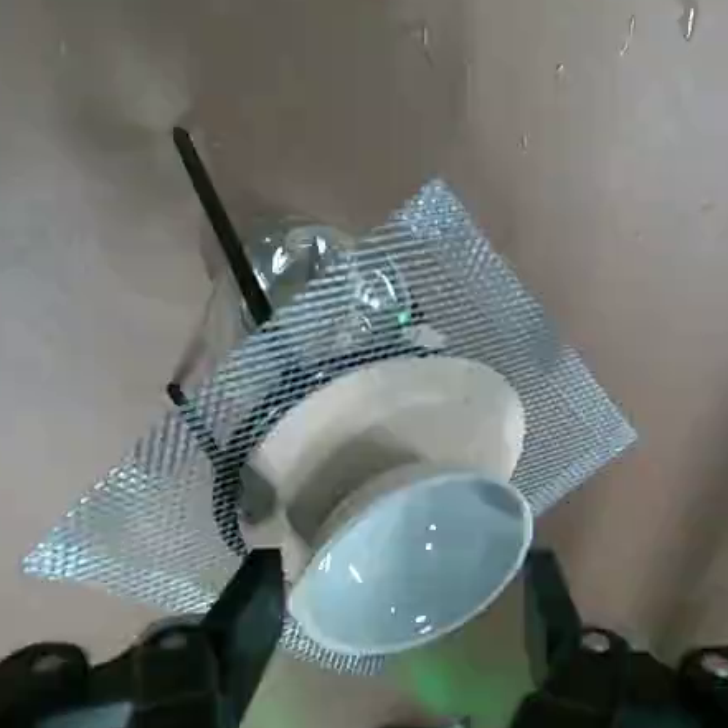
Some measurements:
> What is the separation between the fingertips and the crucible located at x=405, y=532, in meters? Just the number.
0.014
